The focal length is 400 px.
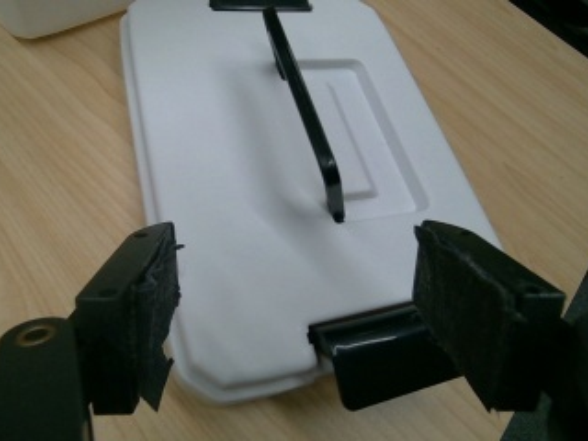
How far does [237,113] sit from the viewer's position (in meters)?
0.210

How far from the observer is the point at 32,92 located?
211 millimetres

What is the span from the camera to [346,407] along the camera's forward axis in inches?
6.09

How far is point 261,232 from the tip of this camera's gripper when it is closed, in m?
0.072

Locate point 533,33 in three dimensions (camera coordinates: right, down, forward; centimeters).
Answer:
(21.8, -17.0, 38.1)

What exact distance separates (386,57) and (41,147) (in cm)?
21.6

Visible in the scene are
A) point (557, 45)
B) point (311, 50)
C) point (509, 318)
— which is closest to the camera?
point (509, 318)

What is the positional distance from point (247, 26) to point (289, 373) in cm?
19.9

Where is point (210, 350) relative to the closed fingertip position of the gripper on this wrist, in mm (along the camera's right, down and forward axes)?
(-32, 42, 41)

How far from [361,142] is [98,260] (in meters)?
0.154

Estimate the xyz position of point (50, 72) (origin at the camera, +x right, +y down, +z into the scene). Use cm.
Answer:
(-14.2, -8.7, 22.1)

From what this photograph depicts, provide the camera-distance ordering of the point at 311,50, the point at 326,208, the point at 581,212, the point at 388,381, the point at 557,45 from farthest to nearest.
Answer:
the point at 557,45, the point at 581,212, the point at 311,50, the point at 326,208, the point at 388,381

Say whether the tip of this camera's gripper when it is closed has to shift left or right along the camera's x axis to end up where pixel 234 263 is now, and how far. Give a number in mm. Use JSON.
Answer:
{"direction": "left", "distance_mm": 26}

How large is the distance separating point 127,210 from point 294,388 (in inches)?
4.73

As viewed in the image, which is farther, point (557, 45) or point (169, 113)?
point (557, 45)

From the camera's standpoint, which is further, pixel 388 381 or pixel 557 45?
pixel 557 45

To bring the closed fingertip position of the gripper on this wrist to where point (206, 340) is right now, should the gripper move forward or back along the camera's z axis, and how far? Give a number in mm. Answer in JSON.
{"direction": "forward", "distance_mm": 42}

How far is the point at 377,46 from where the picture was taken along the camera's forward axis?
269 mm

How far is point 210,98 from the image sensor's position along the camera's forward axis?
209 mm

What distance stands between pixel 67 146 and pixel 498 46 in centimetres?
35.0

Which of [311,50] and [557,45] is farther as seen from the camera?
[557,45]

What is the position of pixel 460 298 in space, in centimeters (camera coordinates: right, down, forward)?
(3.3, 1.6, 8.2)

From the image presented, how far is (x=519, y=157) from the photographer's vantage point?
297 millimetres

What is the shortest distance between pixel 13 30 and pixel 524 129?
350mm

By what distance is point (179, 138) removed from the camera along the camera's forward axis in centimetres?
19.3

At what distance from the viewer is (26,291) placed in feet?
0.550

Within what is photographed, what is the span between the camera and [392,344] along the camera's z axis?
0.160 meters
